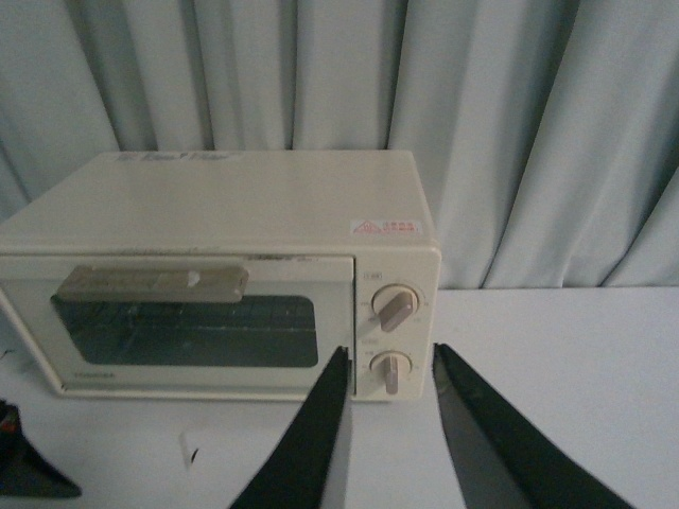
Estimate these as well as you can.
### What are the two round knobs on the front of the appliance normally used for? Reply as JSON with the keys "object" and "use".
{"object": "knobs", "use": "adjusting the appliance's settings"}

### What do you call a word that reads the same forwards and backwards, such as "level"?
A palindrome

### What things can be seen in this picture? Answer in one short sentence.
A cream toaster oven on a white surface, pale grey curtains, two dark gripper fingers and part of a dark object at the left edge.

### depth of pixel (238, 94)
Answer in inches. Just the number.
16.8

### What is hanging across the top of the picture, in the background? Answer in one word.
Curtains

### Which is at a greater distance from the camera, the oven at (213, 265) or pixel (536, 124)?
pixel (536, 124)

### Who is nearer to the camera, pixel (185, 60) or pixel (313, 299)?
pixel (313, 299)

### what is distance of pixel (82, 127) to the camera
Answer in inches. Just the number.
17.5

